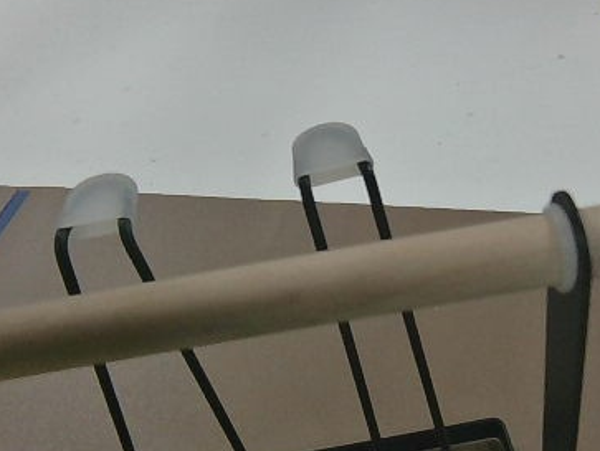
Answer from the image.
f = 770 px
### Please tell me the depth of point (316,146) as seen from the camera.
Around 21.0 cm

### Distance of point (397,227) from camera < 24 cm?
No

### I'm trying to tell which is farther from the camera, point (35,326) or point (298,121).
Point (298,121)

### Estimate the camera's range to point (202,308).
Around 14.6 cm

